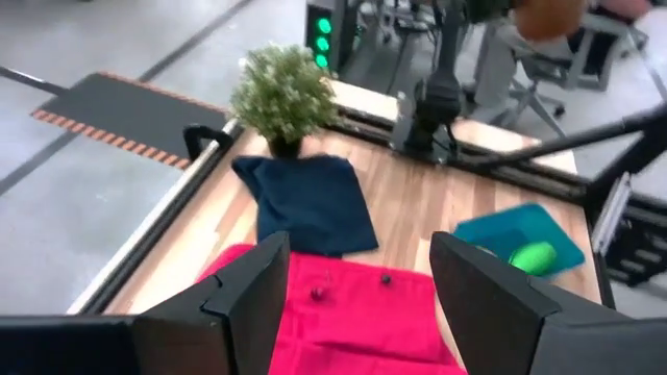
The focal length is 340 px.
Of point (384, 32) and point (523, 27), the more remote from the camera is point (384, 32).
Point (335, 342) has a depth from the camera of 0.46 m.
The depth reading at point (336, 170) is 0.68 m.
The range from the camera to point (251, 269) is 0.08 m.
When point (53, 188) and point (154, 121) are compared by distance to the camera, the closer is point (53, 188).
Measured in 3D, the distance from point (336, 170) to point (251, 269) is 0.61 m.
